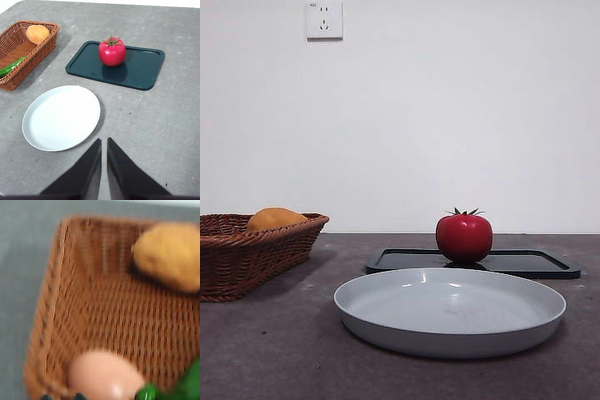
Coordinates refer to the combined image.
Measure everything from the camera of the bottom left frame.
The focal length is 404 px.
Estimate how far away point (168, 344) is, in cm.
34.0
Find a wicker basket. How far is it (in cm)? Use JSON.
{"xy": [102, 303], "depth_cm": 38.9}
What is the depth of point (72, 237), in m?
0.41
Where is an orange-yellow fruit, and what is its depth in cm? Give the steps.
Pixel: (182, 256)
Edge pixels: (168, 287), (196, 225)
Size in pixels = sqrt((196 - 168)**2 + (287 - 225)**2) = 68 px
True size ~ 6.9 cm
Distance from the camera = focal length * true size / size in pixels = 404 * 6.9 / 68 = 41.0 cm
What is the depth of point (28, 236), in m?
0.54
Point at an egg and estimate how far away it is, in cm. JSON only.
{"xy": [103, 378], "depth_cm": 24.4}
